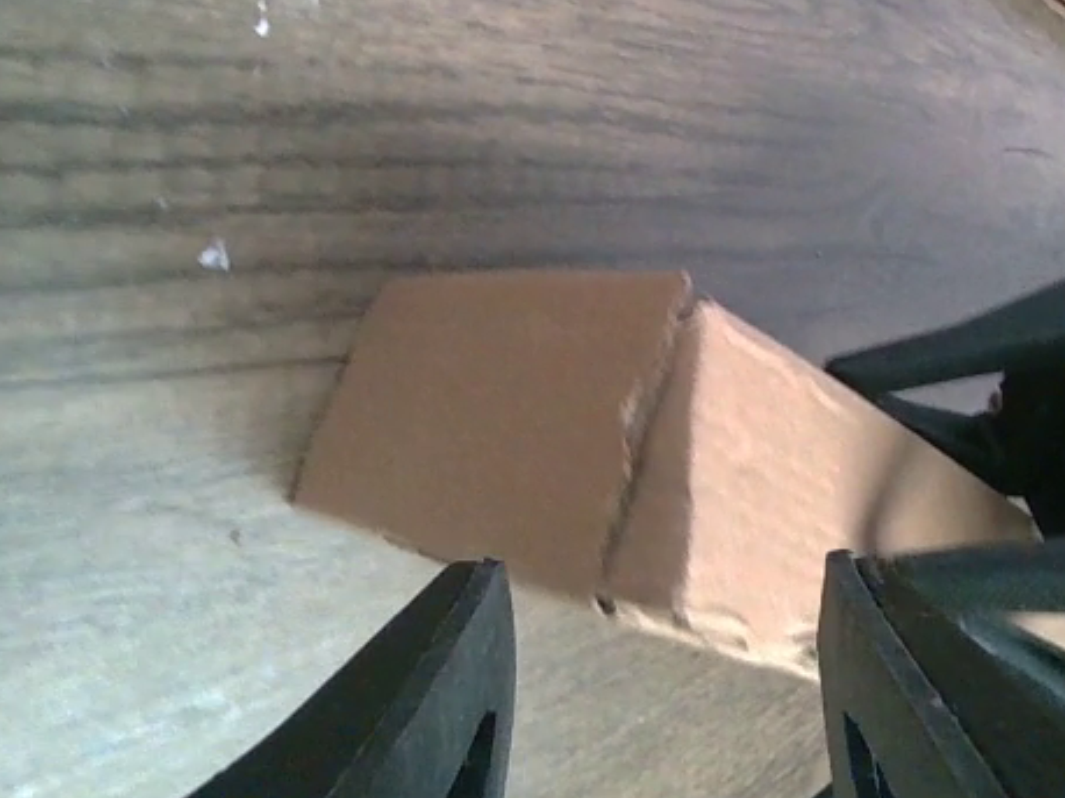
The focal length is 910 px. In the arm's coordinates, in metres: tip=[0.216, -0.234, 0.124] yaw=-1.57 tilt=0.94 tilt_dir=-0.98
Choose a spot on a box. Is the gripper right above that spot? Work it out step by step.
Box: at (677, 457)
Spot straight below the gripper: (206, 474)
Error right in the picture ≈ 0.030 m
Error up in the picture ≈ 0.009 m
Picture right, in the arm's axes = (cos(yaw), sin(yaw)) = (cos(-1.57), sin(-1.57)) = (0.001, -1.000)
Picture up, in the arm's axes = (-sin(yaw), cos(yaw)) = (1.000, 0.001)
Move = error right * picture right + error up * picture up = 0.030 * (0.001, -1.000) + 0.009 * (1.000, 0.001) = (0.009, -0.030) m
Goal = tip + move = (0.216, -0.234) + (0.009, -0.030) = (0.225, -0.264) m
Length of the move = sqrt(0.009^2 + (-0.030)^2) = 0.031 m
Lined up (within 0.02 m)? 0.031 >= 0.02, so no
